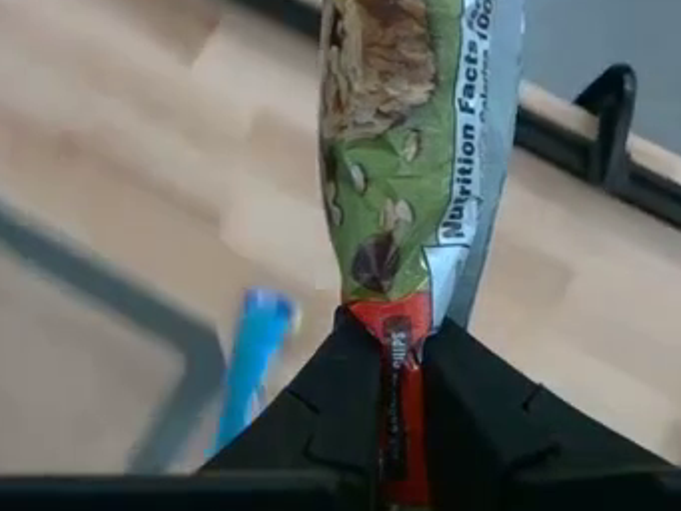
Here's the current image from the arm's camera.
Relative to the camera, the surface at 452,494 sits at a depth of 0.08 meters.
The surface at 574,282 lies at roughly 0.40 meters from the camera.
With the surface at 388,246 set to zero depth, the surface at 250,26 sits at 0.33 meters.
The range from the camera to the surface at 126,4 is 0.43 meters.
